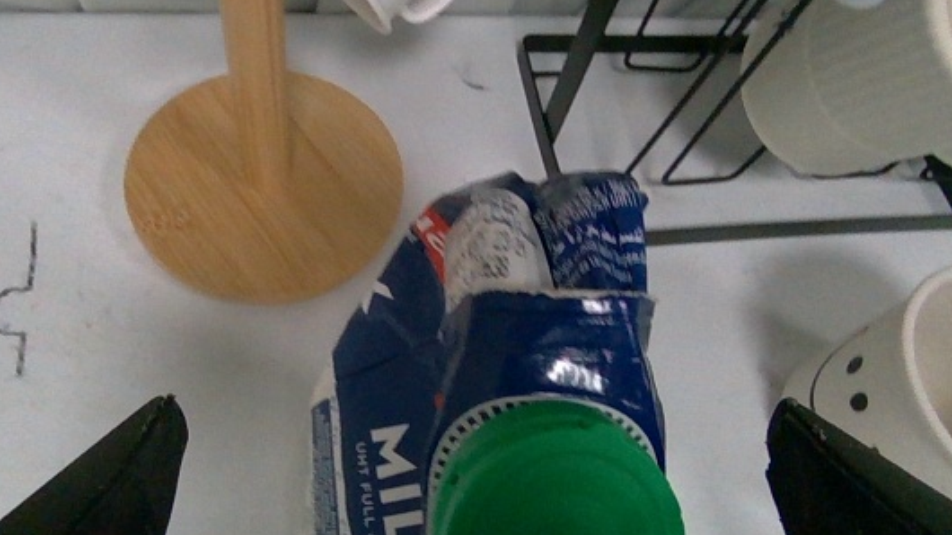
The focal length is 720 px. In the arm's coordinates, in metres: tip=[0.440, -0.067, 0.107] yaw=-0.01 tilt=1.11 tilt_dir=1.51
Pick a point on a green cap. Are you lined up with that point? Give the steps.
Green cap: at (557, 532)
Spot straight below the gripper: (459, 404)
Error right in the image ≈ 0.008 m
Error up in the image ≈ -0.020 m
Image right, in the arm's axes = (cos(yaw), sin(yaw)) = (cos(-0.01), sin(-0.01)) = (1.000, -0.010)
Image up, in the arm's axes = (-sin(yaw), cos(yaw)) = (0.010, 1.000)
Move = error right × image right + error up × image up = 0.008 × (1.000, -0.010) + (-0.020) × (0.010, 1.000) = (0.008, -0.020) m
Target = tip + move = (0.440, -0.067) + (0.008, -0.020) = (0.448, -0.087) m
Length of the move = √(0.008² + (-0.020)²) = 0.022 m
Lined up (within 0.02 m)? 0.022 ≥ 0.02, so no
